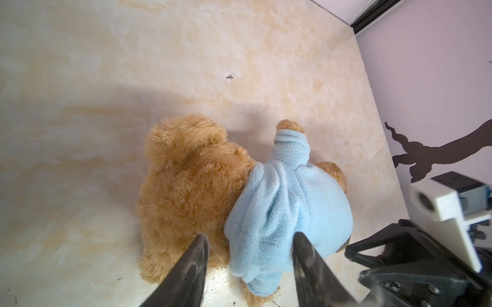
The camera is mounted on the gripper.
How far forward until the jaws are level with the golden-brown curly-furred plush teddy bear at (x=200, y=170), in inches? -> Approximately 1.7in.
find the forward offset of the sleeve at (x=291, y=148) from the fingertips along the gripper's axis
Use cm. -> Looks like 9.1cm.
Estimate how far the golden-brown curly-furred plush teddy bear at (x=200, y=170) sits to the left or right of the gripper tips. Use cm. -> Probably 3.3cm to the left.
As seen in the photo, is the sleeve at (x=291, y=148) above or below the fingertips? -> In the photo, the sleeve at (x=291, y=148) is above the fingertips.
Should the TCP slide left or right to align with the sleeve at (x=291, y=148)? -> Right, judging by the image.
